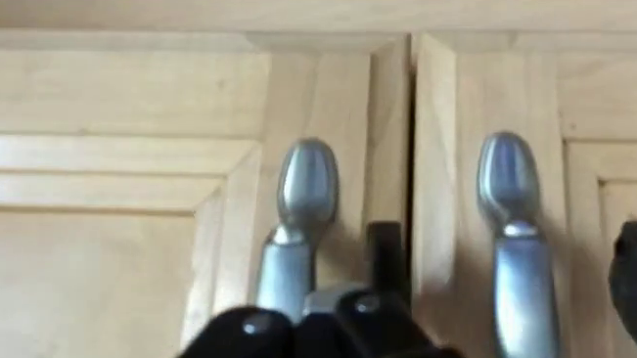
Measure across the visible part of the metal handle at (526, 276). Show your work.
Physical size ≈ 1.3 cm
Opposite edges: (493, 281), (552, 274)
Size in the image = √((552 - 493)² + (281 - 274)²) = 59 px
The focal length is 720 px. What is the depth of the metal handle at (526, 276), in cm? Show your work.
Depth = focal length × physical size / size in the image = 720 × 1.3 / 59 = 15.9 cm
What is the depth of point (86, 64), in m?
0.202
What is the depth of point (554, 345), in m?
0.151
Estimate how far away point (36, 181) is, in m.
0.196
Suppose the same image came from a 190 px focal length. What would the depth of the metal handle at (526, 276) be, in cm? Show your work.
Depth = focal length × physical size / size in the image = 190 × 1.3 / 59 = 4.2 cm
